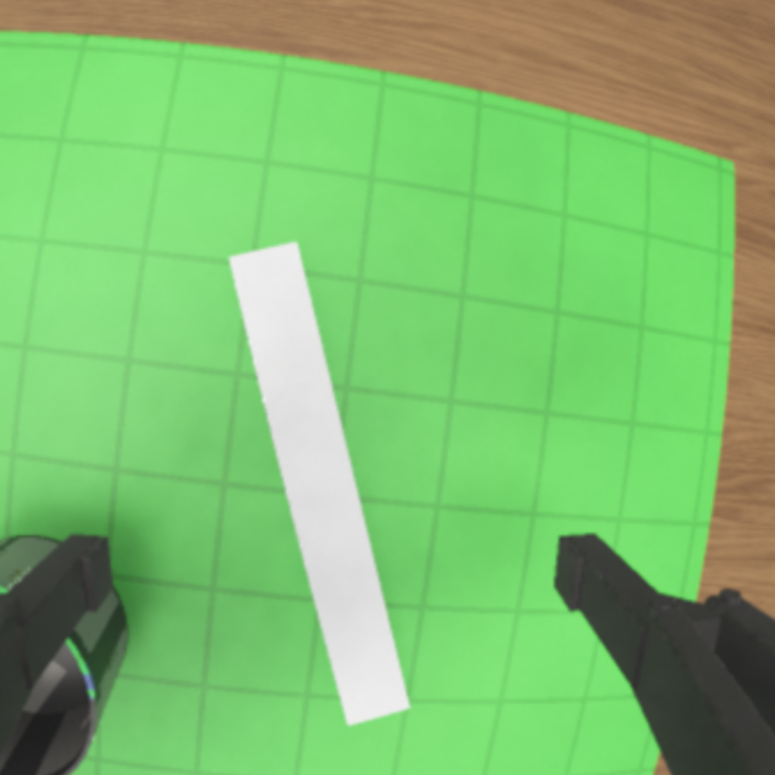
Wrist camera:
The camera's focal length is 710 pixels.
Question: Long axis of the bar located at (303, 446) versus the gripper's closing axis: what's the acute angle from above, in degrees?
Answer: 76 deg

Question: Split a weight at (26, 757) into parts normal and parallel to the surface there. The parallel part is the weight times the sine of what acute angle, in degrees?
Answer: 90 deg

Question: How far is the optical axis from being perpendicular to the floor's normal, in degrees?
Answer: 78 deg

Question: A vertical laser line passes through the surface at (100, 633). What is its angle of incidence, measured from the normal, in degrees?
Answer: 89 deg

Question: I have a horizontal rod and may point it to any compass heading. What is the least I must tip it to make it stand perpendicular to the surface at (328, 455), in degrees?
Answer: 90 deg

